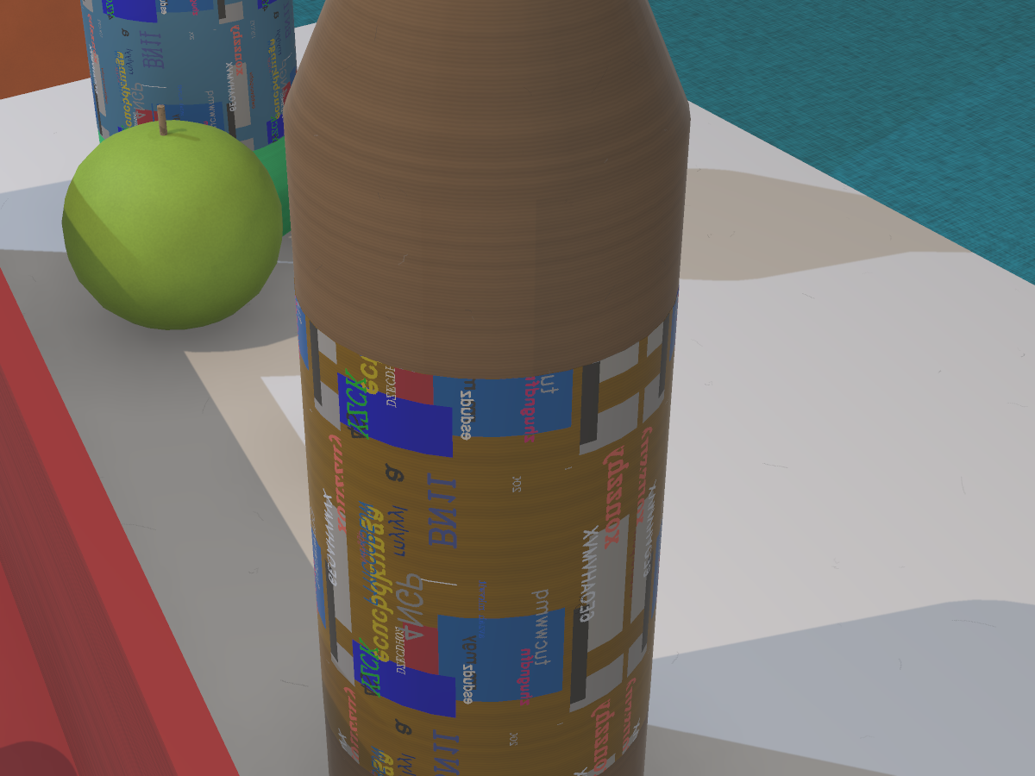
**Along the viewing direction, how far away is the spot at (843, 29)?**
Approximately 319.9 centimeters.

**i need the depth for the spot at (539, 367)**
Roughly 31.5 centimeters from the viewpoint.

**Say the depth of the spot at (212, 578).**
49.9 centimeters.

**Guess how far the spot at (577, 639) is from the lens.**
Close to 35.6 centimeters.

**How far into the scene is the spot at (444, 739), counting from the camera?**
Depth: 36.6 centimeters.

**the depth at the spot at (256, 97)?**
Maybe 63.0 centimeters.

**What's the z-distance of the spot at (612, 503) from the camera?**
The spot at (612, 503) sits about 34.2 centimeters away.

